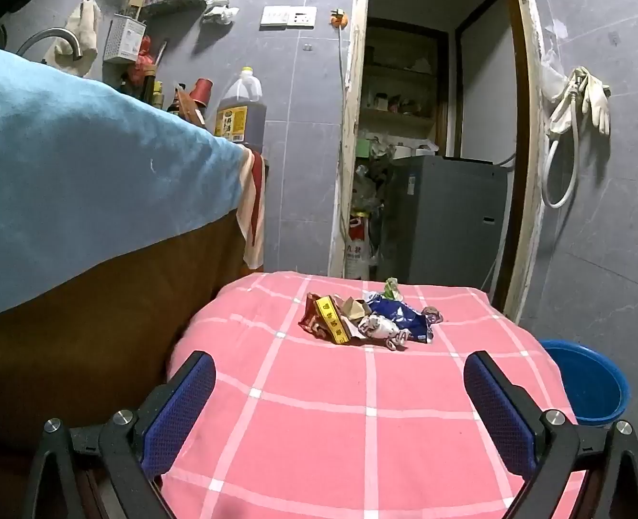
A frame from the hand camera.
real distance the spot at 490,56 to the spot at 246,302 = 1.915 m
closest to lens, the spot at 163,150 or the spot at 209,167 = The spot at 163,150
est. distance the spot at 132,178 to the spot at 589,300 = 1.161 m
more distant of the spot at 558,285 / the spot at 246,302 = The spot at 558,285
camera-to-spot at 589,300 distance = 0.658 m
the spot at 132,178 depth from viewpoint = 0.199 m
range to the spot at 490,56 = 1.235 m
